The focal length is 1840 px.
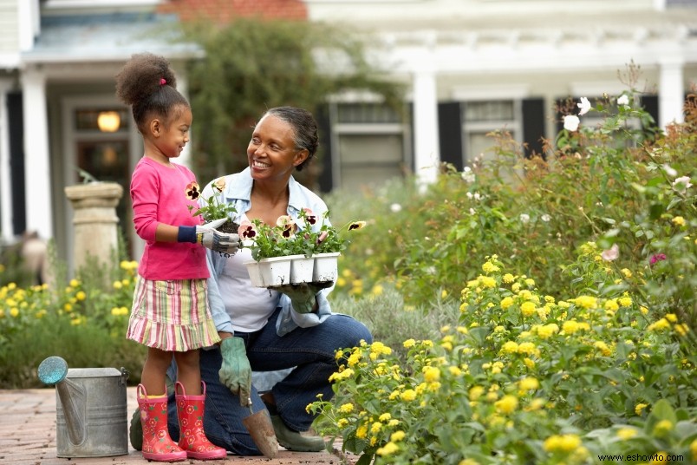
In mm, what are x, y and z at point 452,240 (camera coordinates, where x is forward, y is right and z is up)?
(9286, 522, -42)

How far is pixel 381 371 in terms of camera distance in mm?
5937

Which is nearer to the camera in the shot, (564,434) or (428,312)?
(564,434)

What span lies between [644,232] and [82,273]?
7812mm

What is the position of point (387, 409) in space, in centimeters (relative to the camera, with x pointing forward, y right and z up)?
(565, 12, -54)

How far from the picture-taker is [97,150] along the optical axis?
26.5 metres

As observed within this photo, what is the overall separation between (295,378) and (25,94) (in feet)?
58.1

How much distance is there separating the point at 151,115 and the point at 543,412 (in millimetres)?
2699

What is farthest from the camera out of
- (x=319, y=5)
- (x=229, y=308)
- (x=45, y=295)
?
(x=319, y=5)

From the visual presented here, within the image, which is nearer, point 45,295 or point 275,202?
point 275,202

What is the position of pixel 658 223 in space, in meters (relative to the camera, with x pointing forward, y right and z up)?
(7.24, 1.22, 0.04)

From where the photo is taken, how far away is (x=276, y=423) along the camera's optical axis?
7.40 metres

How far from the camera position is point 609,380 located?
523 cm

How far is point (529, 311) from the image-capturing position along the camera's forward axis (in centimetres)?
554

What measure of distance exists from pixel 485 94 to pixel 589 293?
19617 millimetres

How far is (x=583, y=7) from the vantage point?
25836mm

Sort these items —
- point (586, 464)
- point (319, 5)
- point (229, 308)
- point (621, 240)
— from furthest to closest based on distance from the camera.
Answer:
point (319, 5)
point (229, 308)
point (621, 240)
point (586, 464)

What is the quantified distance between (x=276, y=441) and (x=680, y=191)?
2.33 m

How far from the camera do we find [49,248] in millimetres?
13069

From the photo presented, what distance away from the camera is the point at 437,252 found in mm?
9412

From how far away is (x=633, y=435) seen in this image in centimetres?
406

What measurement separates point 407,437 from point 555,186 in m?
4.10

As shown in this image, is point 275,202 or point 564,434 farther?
point 275,202
